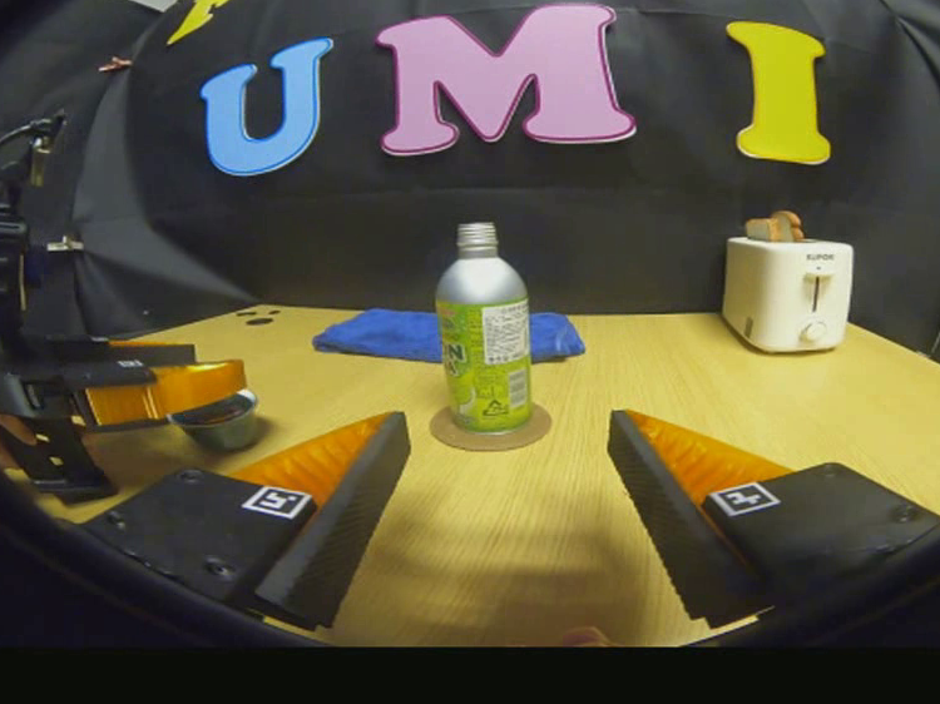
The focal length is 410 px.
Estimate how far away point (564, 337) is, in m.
0.524
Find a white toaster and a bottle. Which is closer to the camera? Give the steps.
White toaster: at (788, 292), depth ≈ 39.2 cm
Bottle: at (481, 331), depth ≈ 28.2 cm
Compare the depths: 28.2 < 39.2
Closer: bottle
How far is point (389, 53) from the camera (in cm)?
57.0
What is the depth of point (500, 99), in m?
0.568
